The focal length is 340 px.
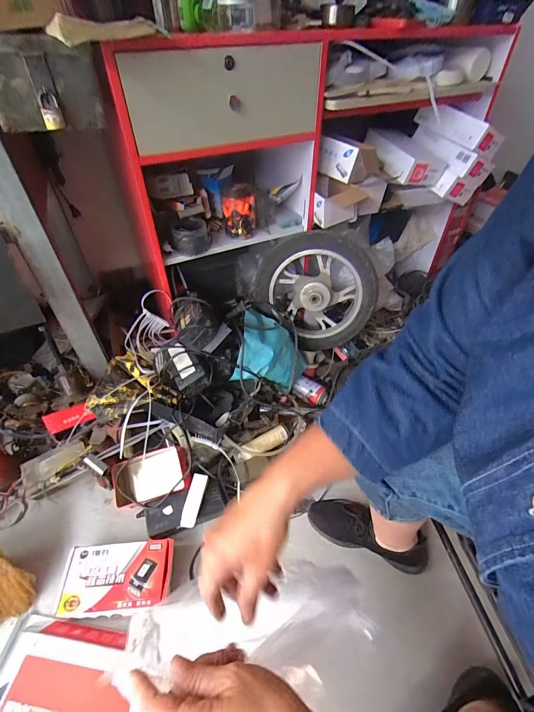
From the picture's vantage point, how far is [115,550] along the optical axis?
70.9cm

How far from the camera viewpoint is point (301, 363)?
1.023 meters

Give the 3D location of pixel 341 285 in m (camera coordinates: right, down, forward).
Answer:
(0.250, -0.235, 1.150)

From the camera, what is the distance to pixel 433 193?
1.037 metres

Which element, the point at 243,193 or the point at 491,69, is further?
the point at 491,69

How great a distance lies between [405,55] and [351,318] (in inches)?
26.77

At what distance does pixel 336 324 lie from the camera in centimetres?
106.9

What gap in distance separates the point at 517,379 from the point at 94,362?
3.019ft

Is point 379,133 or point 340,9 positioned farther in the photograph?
point 379,133

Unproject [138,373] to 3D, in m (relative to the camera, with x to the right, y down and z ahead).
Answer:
(-0.322, 0.044, 0.858)

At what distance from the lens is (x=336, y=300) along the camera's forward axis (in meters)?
1.019

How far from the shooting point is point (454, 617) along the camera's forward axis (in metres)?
0.675

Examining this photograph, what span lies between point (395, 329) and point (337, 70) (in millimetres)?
723

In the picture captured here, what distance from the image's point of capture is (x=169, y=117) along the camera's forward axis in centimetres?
66.8

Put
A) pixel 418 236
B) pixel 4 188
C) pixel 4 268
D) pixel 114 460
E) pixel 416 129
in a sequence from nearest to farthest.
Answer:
pixel 4 188 → pixel 4 268 → pixel 114 460 → pixel 416 129 → pixel 418 236

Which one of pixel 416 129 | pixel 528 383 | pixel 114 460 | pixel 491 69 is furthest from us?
pixel 416 129

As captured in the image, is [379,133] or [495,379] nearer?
[495,379]

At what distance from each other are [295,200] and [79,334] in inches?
26.29

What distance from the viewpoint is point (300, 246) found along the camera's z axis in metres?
0.953

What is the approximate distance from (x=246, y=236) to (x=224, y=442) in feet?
1.774

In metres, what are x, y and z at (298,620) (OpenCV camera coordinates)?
(0.033, 0.277, 0.360)

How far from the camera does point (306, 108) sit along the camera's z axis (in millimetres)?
958

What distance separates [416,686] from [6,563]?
0.802m
